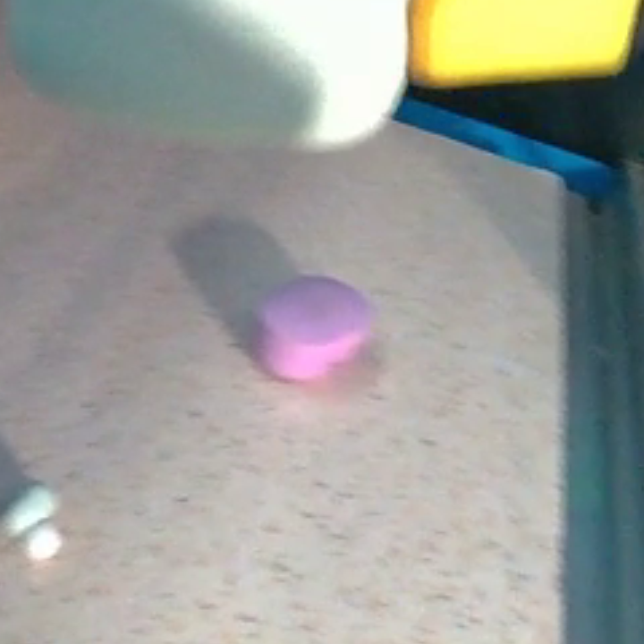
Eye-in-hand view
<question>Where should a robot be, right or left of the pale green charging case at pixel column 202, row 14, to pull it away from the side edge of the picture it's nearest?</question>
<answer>Right.</answer>
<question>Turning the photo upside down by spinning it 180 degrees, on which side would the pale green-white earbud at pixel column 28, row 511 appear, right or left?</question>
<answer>Right.</answer>
